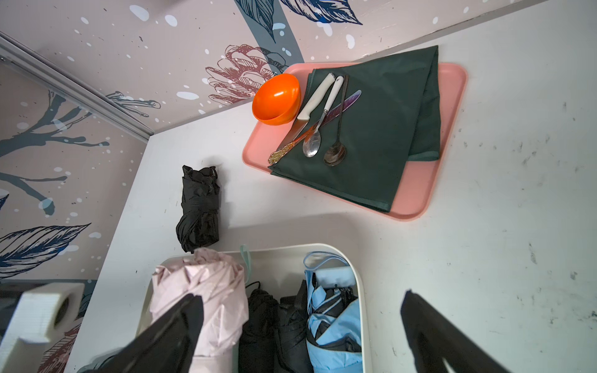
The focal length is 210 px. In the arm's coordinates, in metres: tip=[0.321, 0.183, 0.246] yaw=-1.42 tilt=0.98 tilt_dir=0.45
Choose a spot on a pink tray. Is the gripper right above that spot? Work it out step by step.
Pink tray: pixel (417, 190)
Going straight down, the gripper lands at: (360, 299)
Gap right in the picture: about 0.088 m
Gap up in the picture: about 0.134 m
Picture right, in the arm's axes = (cos(yaw), sin(yaw)) = (cos(-1.42), sin(-1.42)) = (0.150, -0.989)
Picture up, in the arm's axes = (-sin(yaw), cos(yaw)) = (0.989, 0.150)
Move = gap right * picture right + gap up * picture up = 0.088 * (0.150, -0.989) + 0.134 * (0.989, 0.150) = (0.146, -0.067) m
Target = tip + move = (0.321, 0.183) + (0.146, -0.067) = (0.467, 0.116) m
Distance to move = sqrt(0.146^2 + (-0.067)^2) = 0.161 m
Lined up (within 0.02 m)? 0.161 >= 0.02, so no
